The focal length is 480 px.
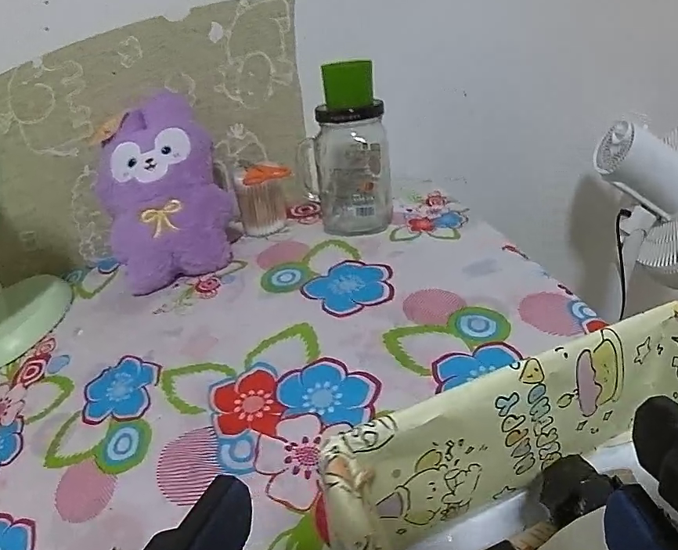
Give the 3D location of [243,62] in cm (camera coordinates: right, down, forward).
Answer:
(-12.3, -26.0, 54.4)

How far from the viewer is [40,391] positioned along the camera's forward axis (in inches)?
14.63

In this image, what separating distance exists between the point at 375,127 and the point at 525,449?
37.0 cm

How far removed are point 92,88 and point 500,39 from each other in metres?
0.54

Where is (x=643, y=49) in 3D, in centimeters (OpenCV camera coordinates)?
(49.0, -41.4, 64.2)

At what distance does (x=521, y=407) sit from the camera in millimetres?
179

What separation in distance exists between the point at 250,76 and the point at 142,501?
1.576ft

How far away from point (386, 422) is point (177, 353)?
274 millimetres

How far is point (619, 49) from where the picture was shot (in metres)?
0.64

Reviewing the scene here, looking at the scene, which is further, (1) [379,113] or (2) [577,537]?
(1) [379,113]

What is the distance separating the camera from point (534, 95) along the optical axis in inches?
25.60

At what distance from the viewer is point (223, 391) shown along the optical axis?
0.34 m

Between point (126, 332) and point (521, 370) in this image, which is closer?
point (521, 370)

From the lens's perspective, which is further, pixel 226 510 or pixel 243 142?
pixel 243 142

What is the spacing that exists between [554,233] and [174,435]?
2.310ft

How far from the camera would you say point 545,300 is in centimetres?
38.2

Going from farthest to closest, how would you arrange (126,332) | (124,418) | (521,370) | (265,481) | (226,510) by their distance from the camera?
1. (126,332)
2. (124,418)
3. (265,481)
4. (521,370)
5. (226,510)

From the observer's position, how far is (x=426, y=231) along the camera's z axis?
51.7cm

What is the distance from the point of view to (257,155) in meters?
0.60

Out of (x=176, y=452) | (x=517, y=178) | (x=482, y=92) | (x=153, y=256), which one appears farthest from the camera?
(x=517, y=178)

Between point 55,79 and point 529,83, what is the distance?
642mm

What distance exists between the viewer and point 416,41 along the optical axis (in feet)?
1.90

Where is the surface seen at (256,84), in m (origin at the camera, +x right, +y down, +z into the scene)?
(-0.108, -0.236, 0.561)
